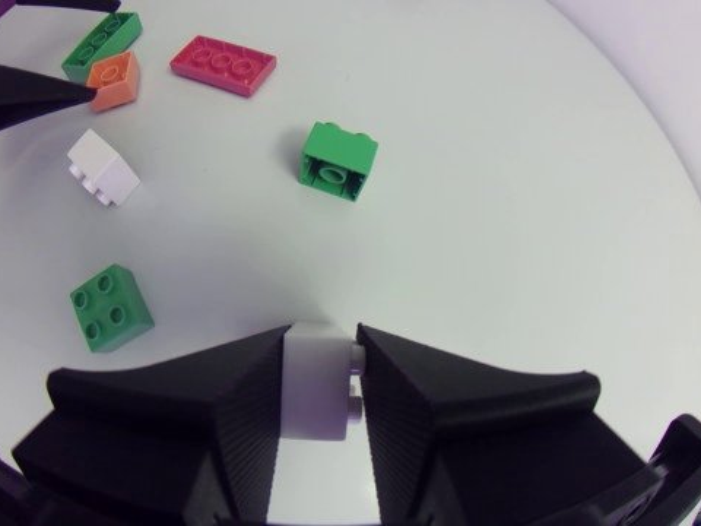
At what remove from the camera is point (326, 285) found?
0.524 ft

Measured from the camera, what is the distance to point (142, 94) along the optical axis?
0.16 meters

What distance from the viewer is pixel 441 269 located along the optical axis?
0.567 feet

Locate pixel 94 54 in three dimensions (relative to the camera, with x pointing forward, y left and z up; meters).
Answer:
(0.142, 0.173, 0.141)

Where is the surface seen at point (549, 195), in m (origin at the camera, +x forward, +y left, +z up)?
(0.202, -0.142, 0.046)

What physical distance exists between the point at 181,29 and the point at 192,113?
93mm

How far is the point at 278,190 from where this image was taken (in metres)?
0.17

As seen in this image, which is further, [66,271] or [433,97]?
[433,97]

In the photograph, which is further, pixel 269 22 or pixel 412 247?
pixel 269 22

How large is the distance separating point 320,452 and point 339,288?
8.1 cm

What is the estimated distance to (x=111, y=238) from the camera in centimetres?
14.3

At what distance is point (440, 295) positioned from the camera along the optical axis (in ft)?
0.56

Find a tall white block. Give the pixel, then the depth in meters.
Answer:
[317, 387], 0.105 meters

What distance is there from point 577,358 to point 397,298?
0.14m

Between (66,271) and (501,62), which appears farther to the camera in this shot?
(501,62)

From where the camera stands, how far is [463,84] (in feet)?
0.69

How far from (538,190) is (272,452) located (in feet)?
0.71

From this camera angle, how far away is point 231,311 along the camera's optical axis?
0.486 feet
